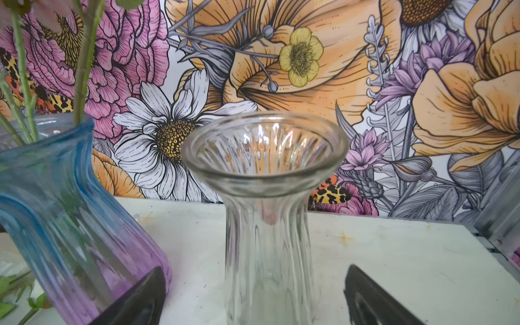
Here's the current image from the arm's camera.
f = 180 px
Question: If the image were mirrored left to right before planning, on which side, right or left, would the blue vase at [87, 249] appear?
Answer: right

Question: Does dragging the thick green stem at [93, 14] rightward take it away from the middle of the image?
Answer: no

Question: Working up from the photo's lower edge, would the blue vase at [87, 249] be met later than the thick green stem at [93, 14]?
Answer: no

